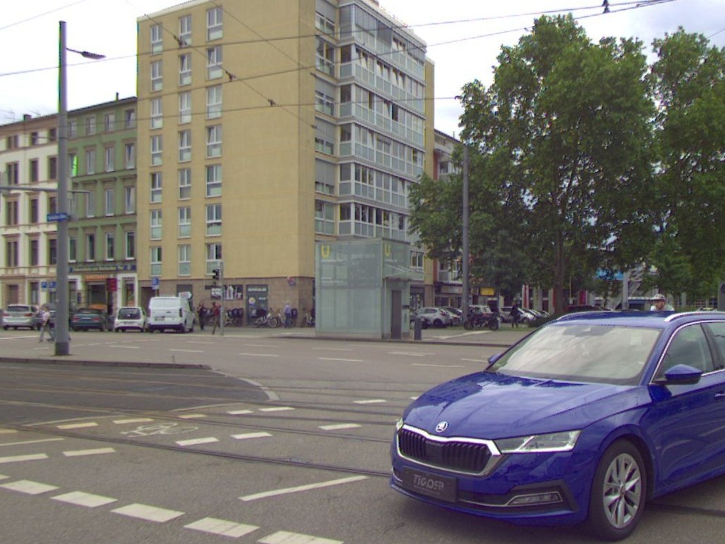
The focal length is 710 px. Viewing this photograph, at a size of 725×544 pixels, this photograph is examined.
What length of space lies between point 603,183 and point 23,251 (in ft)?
158

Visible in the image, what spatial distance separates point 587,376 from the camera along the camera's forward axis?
5.24 m

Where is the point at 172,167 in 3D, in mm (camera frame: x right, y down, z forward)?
(-14040, -7382, 52886)

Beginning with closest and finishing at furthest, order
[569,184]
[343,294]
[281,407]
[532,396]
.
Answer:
[532,396]
[281,407]
[343,294]
[569,184]

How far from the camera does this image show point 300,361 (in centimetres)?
1927

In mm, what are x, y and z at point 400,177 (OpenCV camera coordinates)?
(3056, -7145, 56533)

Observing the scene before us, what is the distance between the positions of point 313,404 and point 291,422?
71.6 inches

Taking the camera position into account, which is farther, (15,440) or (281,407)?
(281,407)

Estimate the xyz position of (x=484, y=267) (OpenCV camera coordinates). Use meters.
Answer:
(8.05, -0.31, 46.77)

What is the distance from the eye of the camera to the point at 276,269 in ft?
156

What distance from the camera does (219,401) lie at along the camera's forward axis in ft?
37.7

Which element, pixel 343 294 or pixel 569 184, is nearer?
pixel 343 294

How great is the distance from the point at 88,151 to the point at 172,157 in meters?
10.0

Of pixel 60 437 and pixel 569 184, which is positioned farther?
pixel 569 184

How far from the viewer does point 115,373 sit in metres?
16.4

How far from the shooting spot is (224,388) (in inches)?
526

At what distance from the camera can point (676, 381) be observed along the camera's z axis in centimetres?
504

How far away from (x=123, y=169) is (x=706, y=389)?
5570 centimetres

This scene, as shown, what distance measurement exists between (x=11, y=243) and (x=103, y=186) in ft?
41.9

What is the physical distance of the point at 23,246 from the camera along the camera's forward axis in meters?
62.4

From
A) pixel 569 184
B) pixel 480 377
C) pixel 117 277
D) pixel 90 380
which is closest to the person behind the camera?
pixel 480 377

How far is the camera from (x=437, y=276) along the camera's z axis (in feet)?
212

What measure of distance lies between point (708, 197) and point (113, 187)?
44790 mm
